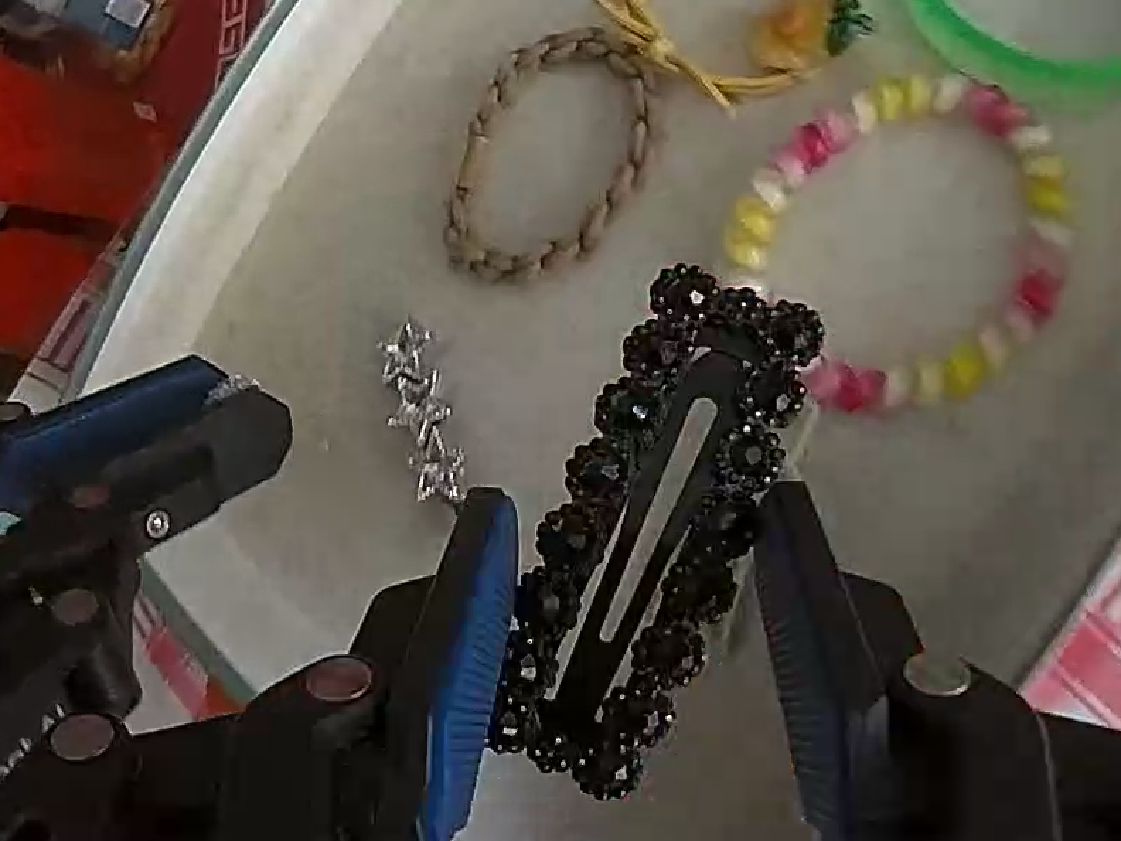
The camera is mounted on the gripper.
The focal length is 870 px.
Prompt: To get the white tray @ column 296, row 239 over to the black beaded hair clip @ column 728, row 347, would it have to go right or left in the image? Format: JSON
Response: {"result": "right"}

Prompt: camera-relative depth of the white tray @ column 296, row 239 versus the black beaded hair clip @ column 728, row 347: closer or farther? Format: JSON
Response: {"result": "farther"}

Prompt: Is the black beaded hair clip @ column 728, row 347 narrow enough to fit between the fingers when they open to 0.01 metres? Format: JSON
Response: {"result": false}

